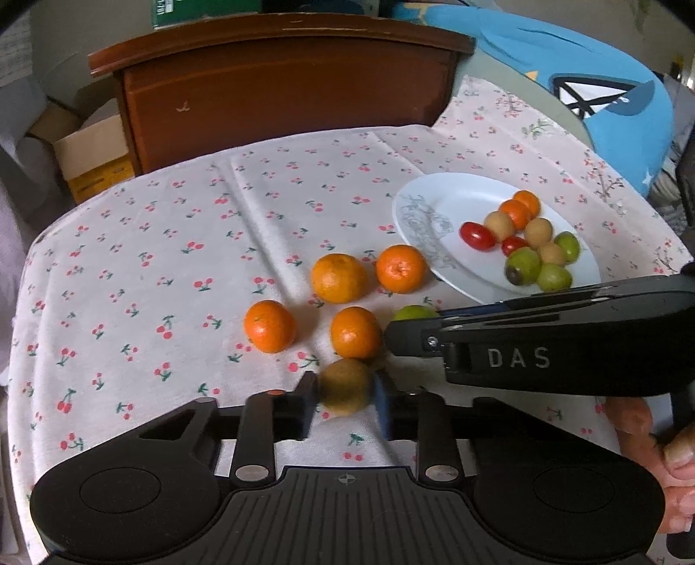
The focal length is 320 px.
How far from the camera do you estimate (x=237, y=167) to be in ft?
1.042

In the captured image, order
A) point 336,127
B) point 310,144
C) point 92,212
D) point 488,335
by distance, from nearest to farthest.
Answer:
1. point 488,335
2. point 92,212
3. point 310,144
4. point 336,127

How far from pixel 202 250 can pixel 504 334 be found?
0.737ft

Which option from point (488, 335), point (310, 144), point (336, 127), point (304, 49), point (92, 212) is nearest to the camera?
point (488, 335)

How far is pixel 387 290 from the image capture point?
0.708 ft

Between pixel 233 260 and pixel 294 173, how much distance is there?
0.446 ft

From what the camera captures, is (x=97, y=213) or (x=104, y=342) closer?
(x=104, y=342)

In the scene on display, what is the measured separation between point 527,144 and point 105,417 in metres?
0.502

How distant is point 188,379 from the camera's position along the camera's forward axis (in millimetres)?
166

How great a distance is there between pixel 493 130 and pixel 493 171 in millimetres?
66

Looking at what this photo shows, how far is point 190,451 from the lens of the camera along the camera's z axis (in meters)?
0.064

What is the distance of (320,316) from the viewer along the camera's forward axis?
203 mm

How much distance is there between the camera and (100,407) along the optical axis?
0.471 feet

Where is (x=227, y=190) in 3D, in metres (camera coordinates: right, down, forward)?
(-0.118, -0.107, 0.290)

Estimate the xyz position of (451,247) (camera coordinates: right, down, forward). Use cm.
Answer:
(8.4, -4.3, 25.3)

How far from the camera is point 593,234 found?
0.300 m

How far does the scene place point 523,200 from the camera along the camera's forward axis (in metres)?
0.280

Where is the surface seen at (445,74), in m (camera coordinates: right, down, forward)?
(0.145, -0.338, 0.386)

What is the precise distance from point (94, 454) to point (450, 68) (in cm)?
55.1

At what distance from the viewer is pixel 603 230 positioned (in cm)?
28.7

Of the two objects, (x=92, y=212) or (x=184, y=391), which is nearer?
(x=184, y=391)

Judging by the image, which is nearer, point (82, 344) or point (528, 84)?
point (82, 344)

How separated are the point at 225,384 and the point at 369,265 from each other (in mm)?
131
